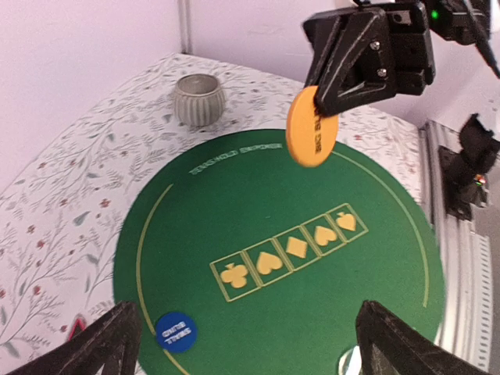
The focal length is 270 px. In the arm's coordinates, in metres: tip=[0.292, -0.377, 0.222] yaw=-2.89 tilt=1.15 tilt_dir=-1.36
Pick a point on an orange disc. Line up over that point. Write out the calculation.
Orange disc: at (315, 137)
Where the gripper would land: (234, 353)
Gap right in the picture ≈ 0.038 m
Gap up in the picture ≈ 0.095 m
Picture right, in the arm's axes = (cos(yaw), sin(yaw)) = (cos(-2.89), sin(-2.89)) = (-0.969, -0.249)
Picture up, in the arm's axes = (-sin(yaw), cos(yaw)) = (0.249, -0.969)
Move = gap right · picture right + gap up · picture up = 0.038 · (-0.969, -0.249) + 0.095 · (0.249, -0.969) = (-0.013, -0.102) m
Target = tip + move = (0.292, -0.377) + (-0.013, -0.102) = (0.279, -0.479) m
Length of the move = √((-0.013)² + (-0.102)²) = 0.103 m
Lined up to begin with (within 0.02 m)? 0.103 ≥ 0.02, so no
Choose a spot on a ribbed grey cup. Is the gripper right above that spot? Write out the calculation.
Ribbed grey cup: at (198, 98)
Where the gripper would land: (234, 353)
Gap right in the picture ≈ -0.072 m
Gap up in the picture ≈ 0.363 m
Picture right, in the arm's axes = (cos(yaw), sin(yaw)) = (cos(-2.89), sin(-2.89)) = (-0.969, -0.249)
Picture up, in the arm's axes = (-sin(yaw), cos(yaw)) = (0.249, -0.969)
Move = gap right · picture right + gap up · picture up = -0.072 · (-0.969, -0.249) + 0.363 · (0.249, -0.969) = (0.160, -0.334) m
Target = tip + move = (0.292, -0.377) + (0.160, -0.334) = (0.452, -0.711) m
Length of the move = √(0.160² + (-0.334)²) = 0.370 m
Lined up (within 0.02 m)? 0.370 ≥ 0.02, so no
